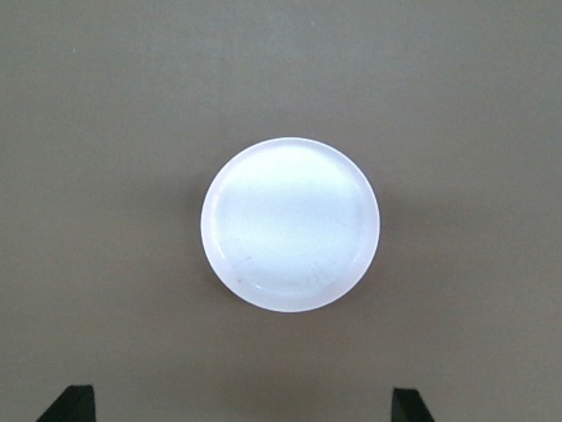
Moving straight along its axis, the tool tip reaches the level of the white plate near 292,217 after 377 millimeters.
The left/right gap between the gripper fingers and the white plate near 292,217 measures 25 millimeters right.
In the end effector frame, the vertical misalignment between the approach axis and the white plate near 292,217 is 15 millimeters up.
